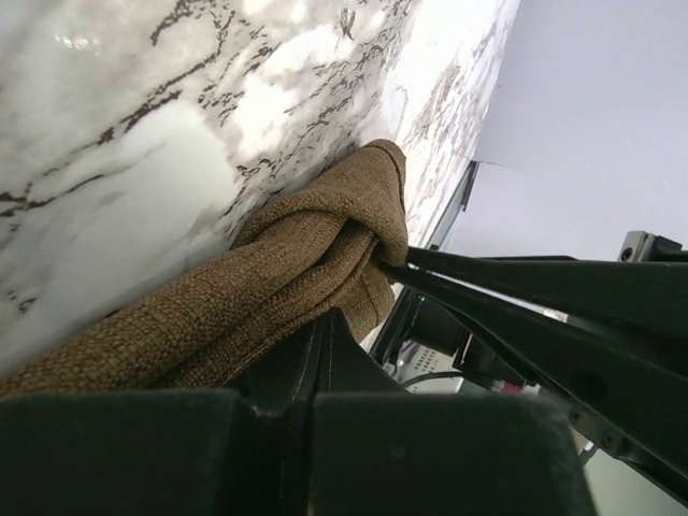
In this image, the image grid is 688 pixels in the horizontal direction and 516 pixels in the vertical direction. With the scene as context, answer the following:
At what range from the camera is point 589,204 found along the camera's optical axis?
2.060ft

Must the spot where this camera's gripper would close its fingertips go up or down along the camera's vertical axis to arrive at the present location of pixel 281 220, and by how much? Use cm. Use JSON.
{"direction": "up", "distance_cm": 2.9}

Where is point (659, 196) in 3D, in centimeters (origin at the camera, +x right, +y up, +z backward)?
(43.5, 9.3, -57.8)

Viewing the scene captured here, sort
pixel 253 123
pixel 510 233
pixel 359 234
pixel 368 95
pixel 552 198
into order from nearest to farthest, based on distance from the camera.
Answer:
pixel 253 123, pixel 359 234, pixel 368 95, pixel 552 198, pixel 510 233

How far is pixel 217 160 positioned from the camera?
84 millimetres

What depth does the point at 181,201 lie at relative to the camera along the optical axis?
0.079 m

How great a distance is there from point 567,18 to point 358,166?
52.0cm

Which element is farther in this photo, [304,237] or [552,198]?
[552,198]

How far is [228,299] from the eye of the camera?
8.3cm

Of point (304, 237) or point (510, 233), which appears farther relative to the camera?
point (510, 233)

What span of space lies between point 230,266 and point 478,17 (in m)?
0.290

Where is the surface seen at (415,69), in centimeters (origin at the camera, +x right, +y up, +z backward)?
(3.1, 8.9, -19.2)

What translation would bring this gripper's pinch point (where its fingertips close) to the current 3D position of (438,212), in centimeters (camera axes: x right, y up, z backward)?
(10.7, 7.5, -31.6)

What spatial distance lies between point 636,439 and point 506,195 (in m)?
0.625

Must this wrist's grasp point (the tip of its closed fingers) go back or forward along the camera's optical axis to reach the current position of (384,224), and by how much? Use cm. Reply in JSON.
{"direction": "back", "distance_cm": 2.5}

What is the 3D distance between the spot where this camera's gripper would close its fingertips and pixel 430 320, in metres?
0.338

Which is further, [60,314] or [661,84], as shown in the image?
[661,84]

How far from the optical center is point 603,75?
520 mm

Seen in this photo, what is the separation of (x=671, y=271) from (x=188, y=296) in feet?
0.375

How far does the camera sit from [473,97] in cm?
40.4

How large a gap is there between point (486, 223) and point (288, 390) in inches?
27.50

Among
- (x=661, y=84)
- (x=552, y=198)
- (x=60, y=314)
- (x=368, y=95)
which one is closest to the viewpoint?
(x=60, y=314)

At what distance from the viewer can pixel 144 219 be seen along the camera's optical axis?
0.072m

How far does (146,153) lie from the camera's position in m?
0.067

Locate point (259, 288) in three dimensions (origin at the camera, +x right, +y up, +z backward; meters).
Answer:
(-0.019, -0.005, -0.090)

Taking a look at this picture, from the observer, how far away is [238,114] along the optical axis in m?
0.085

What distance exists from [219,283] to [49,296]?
0.029 meters
